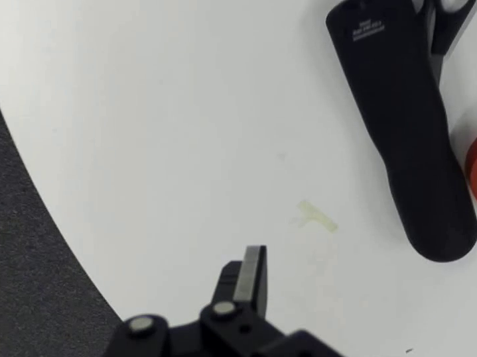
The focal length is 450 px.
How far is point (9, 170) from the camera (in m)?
1.224
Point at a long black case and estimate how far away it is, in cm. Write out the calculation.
Location: (405, 120)
Opposite edges: (371, 139), (444, 112)
Span in the image = sqrt((444 - 371)^2 + (139 - 112)^2) = 78 px
Real span: about 4.7 cm
Depth = focal length * real span / span in the image = 450 * 4.7 / 78 = 27.1 cm
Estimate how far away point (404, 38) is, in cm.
25.2
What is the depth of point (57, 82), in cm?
31.4
